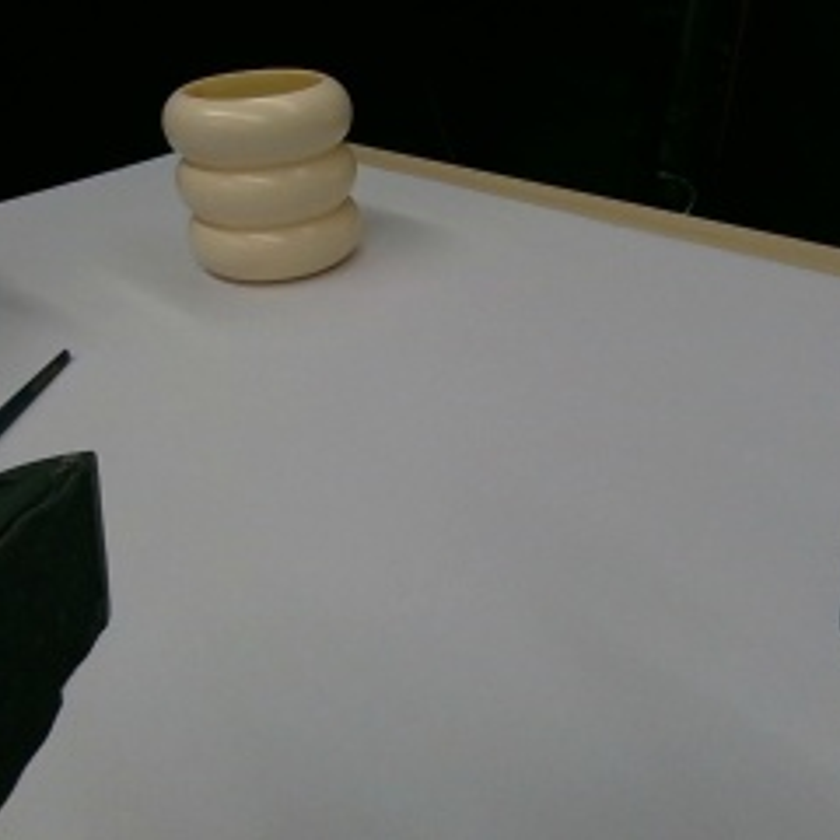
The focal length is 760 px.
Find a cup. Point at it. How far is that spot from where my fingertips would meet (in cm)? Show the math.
Where the fingertips would meet: at (458, 463), depth ≈ 11.2 cm
Cup: at (257, 124), depth ≈ 38.5 cm
Forward = object depth − fingertip depth = 38.5 − 11.2 = 27.3 cm
Right of the fingertips ≈ -8.0 cm
Down from the fingertips ≈ -15.6 cm
Straight-line distance = √(forward² + right² + down²) = √(27.3² + (-8.0)² + (-15.6)²) = 32.4 cm
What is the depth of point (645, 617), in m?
0.228
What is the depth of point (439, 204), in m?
0.528
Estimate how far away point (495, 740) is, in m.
0.199
